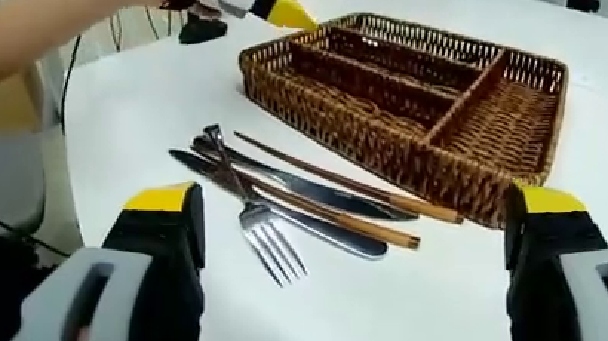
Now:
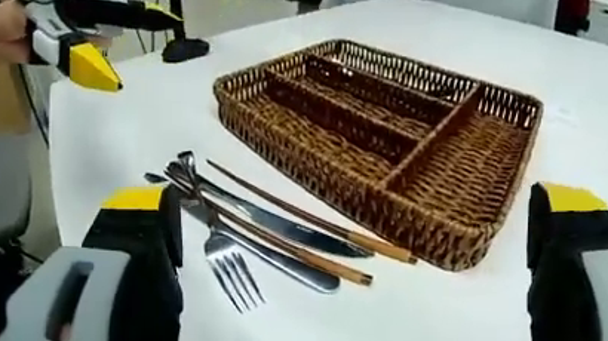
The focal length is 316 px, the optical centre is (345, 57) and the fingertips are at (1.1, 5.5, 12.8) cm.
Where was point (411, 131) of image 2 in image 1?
[444, 92]
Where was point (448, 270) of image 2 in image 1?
[495, 228]
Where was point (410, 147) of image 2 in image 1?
[445, 107]
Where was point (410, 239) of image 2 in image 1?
[454, 198]
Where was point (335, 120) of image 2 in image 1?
[366, 87]
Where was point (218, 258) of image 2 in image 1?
[255, 230]
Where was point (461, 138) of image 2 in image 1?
[491, 102]
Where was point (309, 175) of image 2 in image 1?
[344, 142]
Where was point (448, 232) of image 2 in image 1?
[497, 183]
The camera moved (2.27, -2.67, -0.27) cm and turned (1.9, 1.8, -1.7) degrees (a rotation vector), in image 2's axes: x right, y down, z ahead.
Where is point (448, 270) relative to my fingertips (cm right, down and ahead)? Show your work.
Match in image 1: (495, 228)
Lens distortion: too large to triangulate
Estimated depth ≈ 19.4 cm
Right of the camera ≈ 8.0 cm
Down from the camera ≈ 16.6 cm
From the fingertips = (right, down, depth) - fingertips = (8.0, 16.6, 19.4) - (1.1, 5.5, 12.8) = (6.9, 11.1, 6.6) cm
Would closing now pinch that exact spot? no
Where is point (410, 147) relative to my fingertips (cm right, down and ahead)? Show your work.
Match in image 1: (445, 107)
Lens distortion: small
Corrected for the turn = (445, 107) rotated by (-1.9, -1.8, 1.7) degrees = (433, 120)
Shift in y = 120 - 147 = -27 px
Pixels from centre = 120 - 57 = 63 px
Depth = (focal length × move down - pixels from centre × move ahead) / shift = (316 × (-2.67) - 63 × (-0.27)) / (-27) = (-843.72 - (-17.01)) / (-27) = -826.71 / (-27) = 30.6 cm
Right of the camera ≈ 6.5 cm
Down from the camera ≈ 9.1 cm
From the fingertips = (right, down, depth) - fingertips = (6.5, 9.1, 30.6) - (1.1, 5.5, 12.8) = (5.4, 3.6, 17.8) cm
Would closing now pinch that exact spot? no
